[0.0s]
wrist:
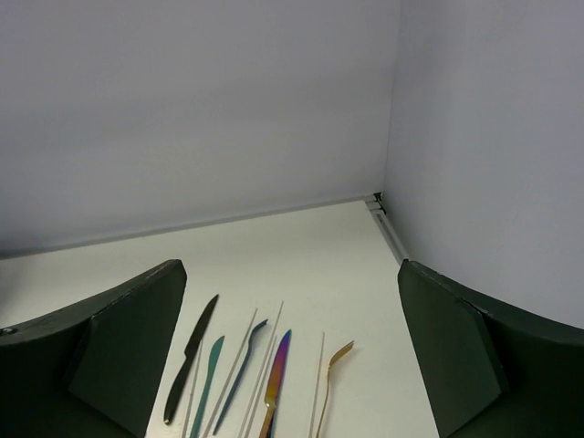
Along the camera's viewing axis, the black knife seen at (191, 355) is 55 cm out.
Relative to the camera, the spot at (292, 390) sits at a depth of 50 cm.
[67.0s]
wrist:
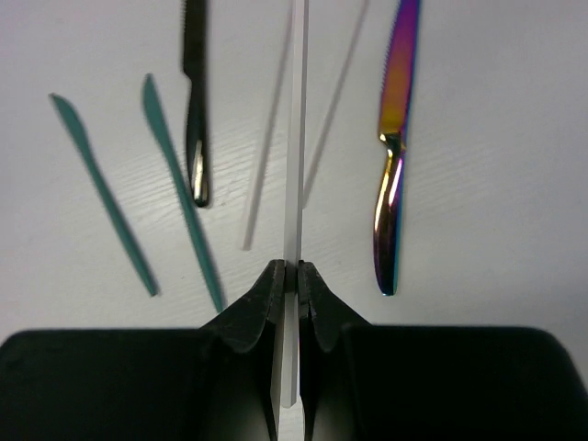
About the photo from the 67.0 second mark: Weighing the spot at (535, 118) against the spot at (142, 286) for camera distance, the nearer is the spot at (535, 118).
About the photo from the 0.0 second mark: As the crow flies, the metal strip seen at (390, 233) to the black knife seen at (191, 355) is 44 cm.
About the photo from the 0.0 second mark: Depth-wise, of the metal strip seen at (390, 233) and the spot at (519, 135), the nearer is the spot at (519, 135).
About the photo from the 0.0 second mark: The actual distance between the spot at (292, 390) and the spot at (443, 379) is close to 44 cm.
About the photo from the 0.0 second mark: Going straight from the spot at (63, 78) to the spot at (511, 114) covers 66 cm.
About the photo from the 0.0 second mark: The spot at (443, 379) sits 10 cm from the camera.
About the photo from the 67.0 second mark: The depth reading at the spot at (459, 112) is 23 cm.
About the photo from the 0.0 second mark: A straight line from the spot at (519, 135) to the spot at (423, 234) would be 29 cm long.
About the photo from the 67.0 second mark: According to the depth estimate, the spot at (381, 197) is 24 cm from the camera.
